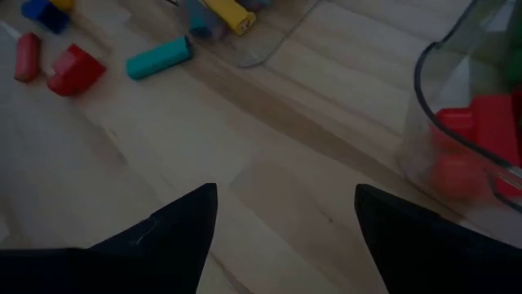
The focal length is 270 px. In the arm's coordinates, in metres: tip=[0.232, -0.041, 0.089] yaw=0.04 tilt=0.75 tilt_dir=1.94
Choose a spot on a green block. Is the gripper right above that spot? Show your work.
Green block: at (149, 62)
Going straight down, the gripper lands at: (316, 215)
Error right in the picture ≈ -0.169 m
Error up in the picture ≈ 0.165 m
Picture right, in the arm's axes = (cos(yaw), sin(yaw)) = (cos(0.04), sin(0.04)) = (0.999, 0.040)
Picture up, in the arm's axes = (-sin(yaw), cos(yaw)) = (-0.040, 0.999)
Move = error right * picture right + error up * picture up = -0.169 * (0.999, 0.040) + 0.165 * (-0.040, 0.999) = (-0.175, 0.158) m
Target = tip + move = (0.232, -0.041) + (-0.175, 0.158) = (0.057, 0.117) m
Distance to move = sqrt((-0.175)^2 + 0.158^2) = 0.236 m
Lined up (within 0.02 m)? 0.236 >= 0.02, so no
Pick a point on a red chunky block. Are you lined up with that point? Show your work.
Red chunky block: at (78, 69)
Going straight down, the gripper lands at: (316, 215)
Error right in the picture ≈ -0.257 m
Error up in the picture ≈ 0.165 m
Picture right, in the arm's axes = (cos(yaw), sin(yaw)) = (cos(0.04), sin(0.04)) = (0.999, 0.040)
Picture up, in the arm's axes = (-sin(yaw), cos(yaw)) = (-0.040, 0.999)
Move = error right * picture right + error up * picture up = -0.257 * (0.999, 0.040) + 0.165 * (-0.040, 0.999) = (-0.263, 0.155) m
Target = tip + move = (0.232, -0.041) + (-0.263, 0.155) = (-0.031, 0.114) m
Distance to move = sqrt((-0.263)^2 + 0.155^2) = 0.305 m
Lined up (within 0.02 m)? 0.305 >= 0.02, so no
